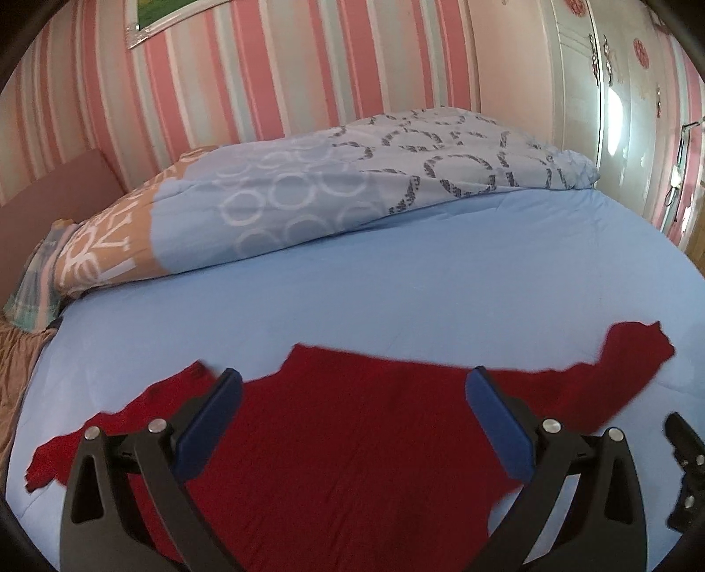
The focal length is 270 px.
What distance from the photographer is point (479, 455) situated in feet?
0.61

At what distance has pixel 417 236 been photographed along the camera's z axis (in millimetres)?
480

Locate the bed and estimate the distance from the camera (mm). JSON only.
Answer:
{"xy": [397, 273], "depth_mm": 408}

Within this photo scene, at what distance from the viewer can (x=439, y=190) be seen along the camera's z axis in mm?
496

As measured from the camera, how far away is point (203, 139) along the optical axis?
3.735 ft

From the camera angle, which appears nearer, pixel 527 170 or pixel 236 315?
pixel 236 315

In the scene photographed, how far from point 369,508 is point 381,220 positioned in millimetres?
472

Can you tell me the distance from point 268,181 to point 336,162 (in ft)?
0.49

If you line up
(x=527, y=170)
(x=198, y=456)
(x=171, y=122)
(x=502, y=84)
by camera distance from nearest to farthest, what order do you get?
(x=198, y=456) < (x=527, y=170) < (x=502, y=84) < (x=171, y=122)

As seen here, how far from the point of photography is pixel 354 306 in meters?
0.37

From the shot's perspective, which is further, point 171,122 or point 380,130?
point 171,122

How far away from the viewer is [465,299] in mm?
344

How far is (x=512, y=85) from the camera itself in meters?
0.84

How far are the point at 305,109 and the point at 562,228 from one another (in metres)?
1.26

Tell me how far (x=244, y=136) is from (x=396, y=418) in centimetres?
145.7

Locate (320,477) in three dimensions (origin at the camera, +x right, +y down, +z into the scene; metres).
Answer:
(-0.027, 0.156, 0.184)

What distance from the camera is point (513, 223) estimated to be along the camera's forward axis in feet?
1.52

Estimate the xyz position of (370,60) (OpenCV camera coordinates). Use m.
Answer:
(0.091, -1.164, 1.009)
